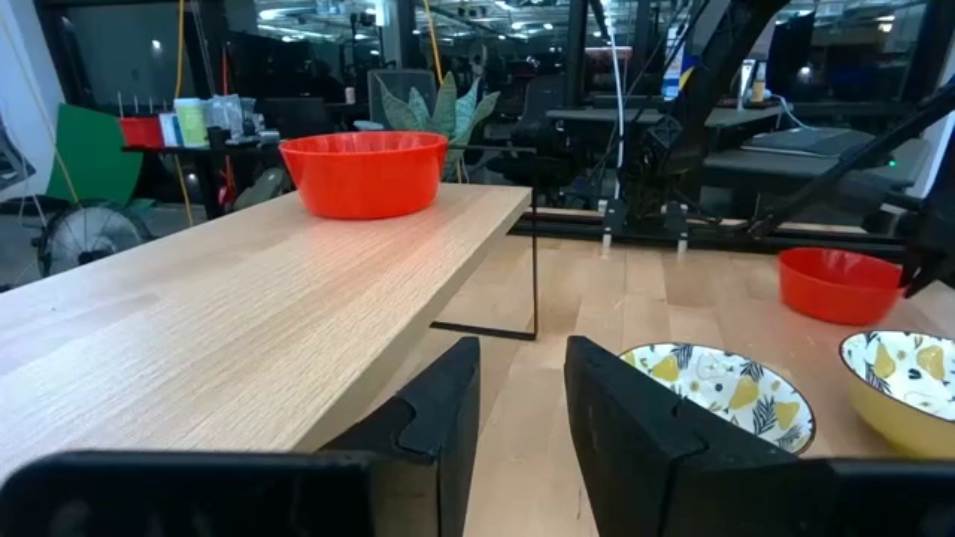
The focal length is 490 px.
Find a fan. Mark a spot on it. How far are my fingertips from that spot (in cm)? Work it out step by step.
Where the fingertips would meet: at (526, 358), depth ≈ 11.0 cm
Fan: at (94, 230), depth ≈ 252.1 cm
Ahead = object depth - fingertip depth = 252.1 - 11.0 = 241.1 cm
Right of the fingertips ≈ -205.2 cm
Down from the fingertips ≈ -24.7 cm
Total distance = sqrt(ahead^2 + right^2 + down^2) = sqrt(241.1^2 + (-205.2)^2 + (-24.7)^2) = 317.6 cm
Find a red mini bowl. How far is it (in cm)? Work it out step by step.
Location: (366, 173)
Opposite edges: (291, 175), (439, 175)
Apparent span = 439 - 291 = 148 px
Physical span ≈ 10.2 cm
Depth = focal length * physical span / apparent span = 490 * 10.2 / 148 = 33.8 cm
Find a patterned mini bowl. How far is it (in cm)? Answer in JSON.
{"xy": [727, 382], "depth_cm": 34.4}
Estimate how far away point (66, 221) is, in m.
2.492
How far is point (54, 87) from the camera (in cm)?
314.6
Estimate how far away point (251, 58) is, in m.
3.174
